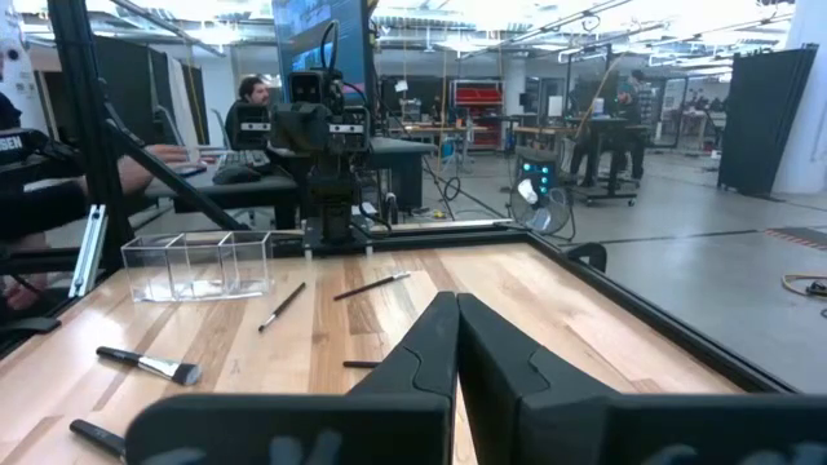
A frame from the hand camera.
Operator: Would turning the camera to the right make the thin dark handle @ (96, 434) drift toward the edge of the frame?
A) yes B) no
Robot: A)
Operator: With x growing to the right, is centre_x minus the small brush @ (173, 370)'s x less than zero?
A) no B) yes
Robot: A)
